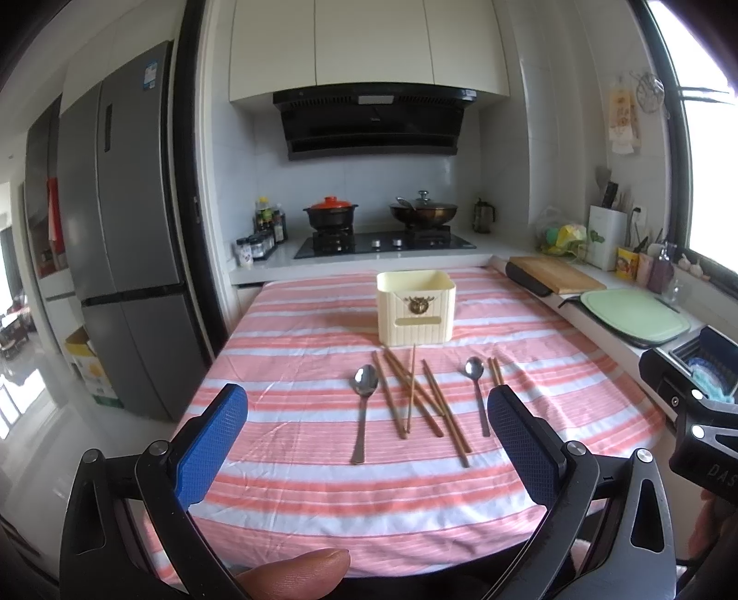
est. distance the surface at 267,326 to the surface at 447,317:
0.44 m
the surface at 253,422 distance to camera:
0.40 m
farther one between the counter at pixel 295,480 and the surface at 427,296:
the surface at 427,296
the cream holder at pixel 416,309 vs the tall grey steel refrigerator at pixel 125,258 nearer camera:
the cream holder
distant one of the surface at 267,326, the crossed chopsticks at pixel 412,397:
the surface at 267,326
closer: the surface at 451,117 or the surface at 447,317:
the surface at 447,317
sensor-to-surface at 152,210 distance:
0.79 m
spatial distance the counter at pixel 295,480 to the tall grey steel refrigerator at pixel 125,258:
1.14 m
